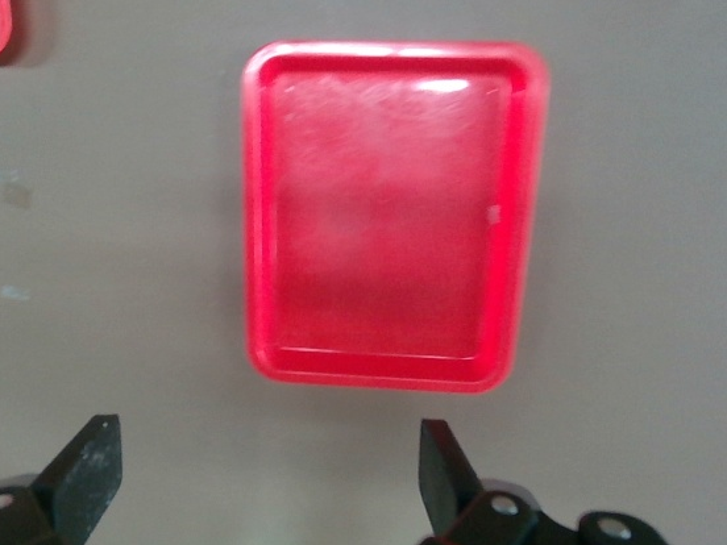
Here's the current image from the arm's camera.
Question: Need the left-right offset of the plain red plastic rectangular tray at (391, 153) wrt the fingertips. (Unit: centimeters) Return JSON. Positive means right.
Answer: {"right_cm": 9.4}

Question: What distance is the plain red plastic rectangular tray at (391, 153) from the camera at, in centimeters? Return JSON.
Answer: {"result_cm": 49.1}

